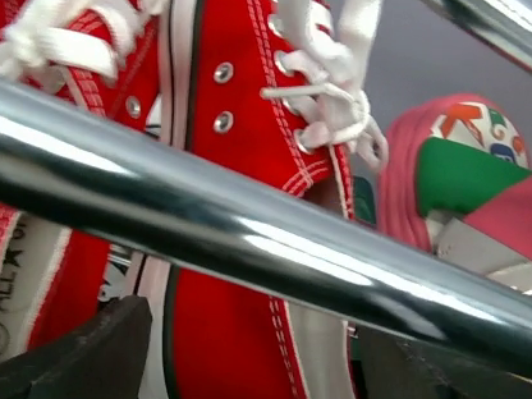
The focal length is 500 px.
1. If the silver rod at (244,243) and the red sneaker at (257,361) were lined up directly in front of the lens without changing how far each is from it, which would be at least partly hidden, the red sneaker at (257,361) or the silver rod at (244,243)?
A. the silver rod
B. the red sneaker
B
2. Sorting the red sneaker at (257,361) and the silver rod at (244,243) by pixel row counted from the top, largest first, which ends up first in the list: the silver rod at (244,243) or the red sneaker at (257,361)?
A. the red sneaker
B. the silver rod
A
